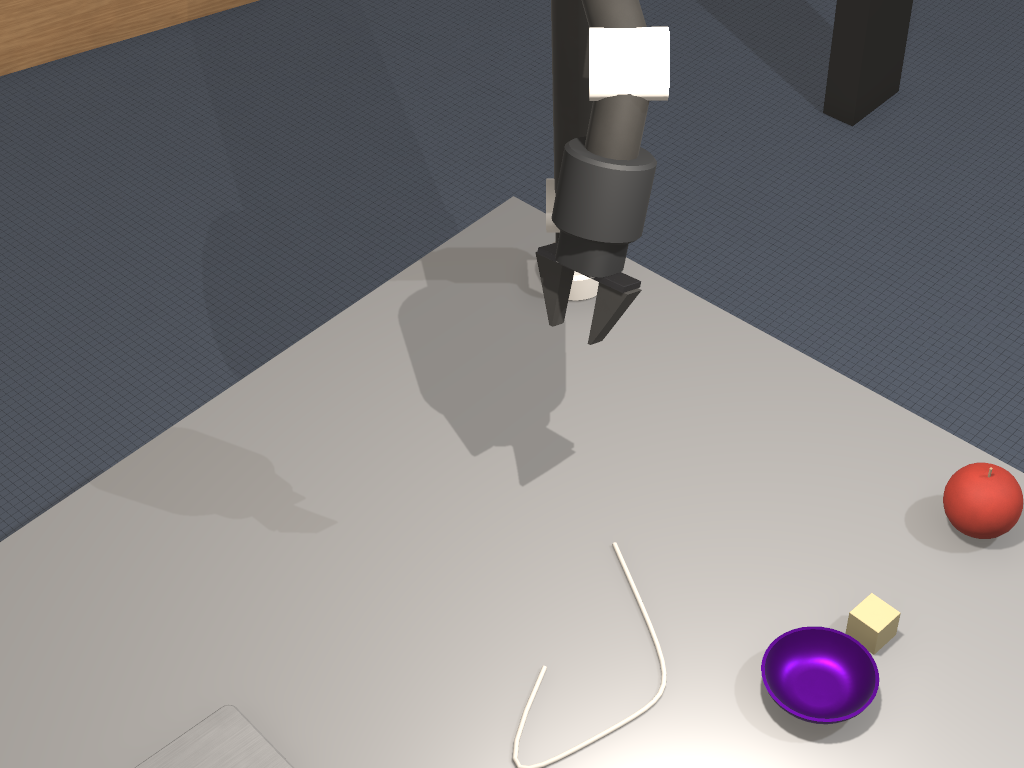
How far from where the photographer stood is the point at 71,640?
1426 millimetres

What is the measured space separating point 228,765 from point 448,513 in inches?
12.81

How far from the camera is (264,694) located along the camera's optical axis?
4.524 ft

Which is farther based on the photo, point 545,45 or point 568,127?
point 545,45

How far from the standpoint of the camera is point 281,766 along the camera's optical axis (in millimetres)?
1313

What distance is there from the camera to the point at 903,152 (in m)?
3.138

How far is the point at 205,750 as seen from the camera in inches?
52.20

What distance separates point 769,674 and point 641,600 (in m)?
0.135

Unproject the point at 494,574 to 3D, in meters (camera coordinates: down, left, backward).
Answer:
(0.171, 0.016, -1.467)

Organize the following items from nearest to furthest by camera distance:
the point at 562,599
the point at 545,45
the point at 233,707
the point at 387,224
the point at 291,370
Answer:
the point at 233,707
the point at 562,599
the point at 291,370
the point at 387,224
the point at 545,45

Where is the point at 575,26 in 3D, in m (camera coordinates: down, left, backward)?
(-0.313, -0.056, -1.432)

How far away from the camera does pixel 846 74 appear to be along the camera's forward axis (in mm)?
3140

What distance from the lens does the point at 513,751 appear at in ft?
4.353

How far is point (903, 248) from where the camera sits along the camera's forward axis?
9.608ft

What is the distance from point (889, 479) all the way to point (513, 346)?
404mm

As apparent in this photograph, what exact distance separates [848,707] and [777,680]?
2.42 inches
